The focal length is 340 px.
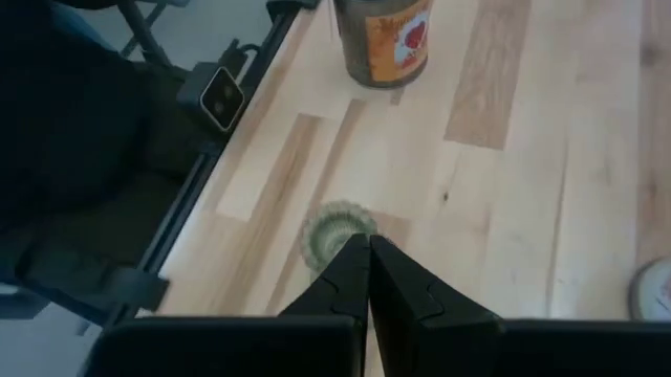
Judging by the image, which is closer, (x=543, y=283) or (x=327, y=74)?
(x=543, y=283)

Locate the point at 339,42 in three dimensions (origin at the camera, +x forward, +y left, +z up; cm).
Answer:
(34.4, -0.3, 15.0)

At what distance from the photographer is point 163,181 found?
1.023 feet

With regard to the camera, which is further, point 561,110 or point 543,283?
point 561,110

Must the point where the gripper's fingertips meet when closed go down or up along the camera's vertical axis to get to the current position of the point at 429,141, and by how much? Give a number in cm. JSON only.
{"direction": "up", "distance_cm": 5.8}

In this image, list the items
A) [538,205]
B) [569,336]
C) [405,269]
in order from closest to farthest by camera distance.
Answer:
[569,336]
[405,269]
[538,205]

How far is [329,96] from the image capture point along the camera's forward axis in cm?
31.5

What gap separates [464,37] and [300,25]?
6.65 inches

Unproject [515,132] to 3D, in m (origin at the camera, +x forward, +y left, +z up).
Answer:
(0.267, -0.140, 0.046)

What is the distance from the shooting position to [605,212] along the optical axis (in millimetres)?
229

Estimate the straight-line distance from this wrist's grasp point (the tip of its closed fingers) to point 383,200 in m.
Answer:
0.15

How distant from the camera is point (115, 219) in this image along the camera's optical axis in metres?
0.31

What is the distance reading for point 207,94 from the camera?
27.3cm

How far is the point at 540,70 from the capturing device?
0.29 meters

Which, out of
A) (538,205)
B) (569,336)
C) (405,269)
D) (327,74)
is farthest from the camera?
(327,74)

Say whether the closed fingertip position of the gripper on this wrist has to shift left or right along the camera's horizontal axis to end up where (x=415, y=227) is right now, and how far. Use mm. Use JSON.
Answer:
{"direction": "right", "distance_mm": 47}

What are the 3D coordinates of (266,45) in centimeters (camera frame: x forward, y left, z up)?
(36.1, 7.3, 15.4)

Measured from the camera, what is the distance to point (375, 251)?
0.09 metres

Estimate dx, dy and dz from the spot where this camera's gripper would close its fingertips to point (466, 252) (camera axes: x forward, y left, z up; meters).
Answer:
(0.124, -0.078, -0.023)

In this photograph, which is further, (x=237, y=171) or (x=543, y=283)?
(x=237, y=171)

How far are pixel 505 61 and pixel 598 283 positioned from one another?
0.19 meters

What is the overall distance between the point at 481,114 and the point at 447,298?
0.25 metres

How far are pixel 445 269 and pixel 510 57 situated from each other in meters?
0.20

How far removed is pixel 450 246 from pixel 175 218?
0.22 metres

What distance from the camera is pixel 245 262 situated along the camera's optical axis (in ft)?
0.84

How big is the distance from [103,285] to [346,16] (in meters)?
0.28

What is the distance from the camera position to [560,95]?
0.899 feet
